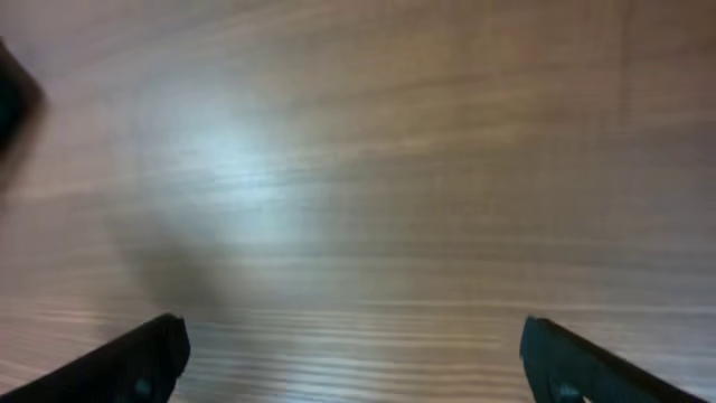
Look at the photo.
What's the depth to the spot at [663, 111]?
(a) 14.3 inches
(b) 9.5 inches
b
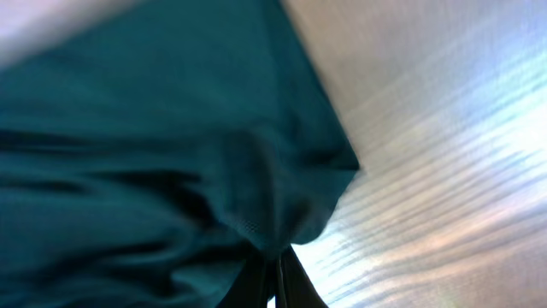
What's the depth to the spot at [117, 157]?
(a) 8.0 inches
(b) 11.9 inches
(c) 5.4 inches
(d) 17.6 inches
a
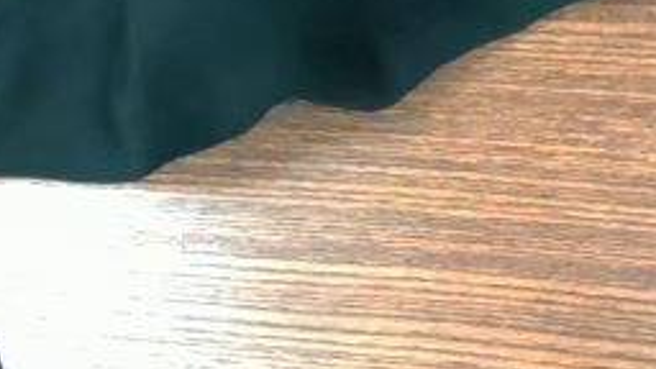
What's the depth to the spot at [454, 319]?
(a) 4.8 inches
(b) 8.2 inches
b
